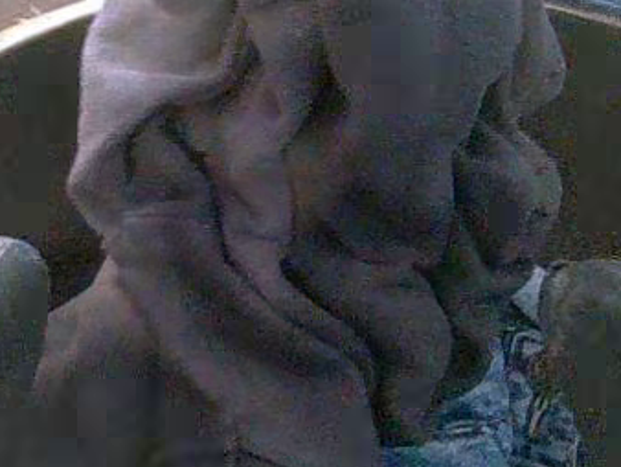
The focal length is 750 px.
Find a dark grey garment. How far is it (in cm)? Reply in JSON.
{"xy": [316, 192], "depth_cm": 22.5}
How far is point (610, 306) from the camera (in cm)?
8.4
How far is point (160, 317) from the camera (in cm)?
24.9
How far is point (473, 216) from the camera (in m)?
0.237
